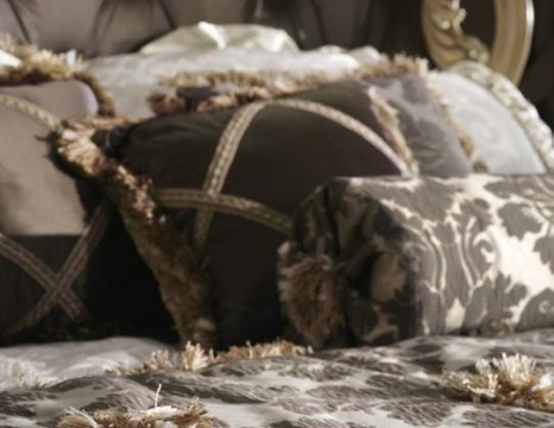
Estimate depth: the tassel at <315, 297>. Roughly is fine.
2.2 m
How far does the fringe trim at <145, 230> lie from the point of view of this shot? Roughly is fine.
2.3 m
Would the fringe trim at <145, 230> go between two walls 0.09 m apart? (yes/no)
Yes
Give the true size of the tassel at <315, 297> along its longest axis. Roughly is fine.
0.1 m
In this image, is the tassel at <315, 297> narrower than 0.15 m? (yes/no)
Yes
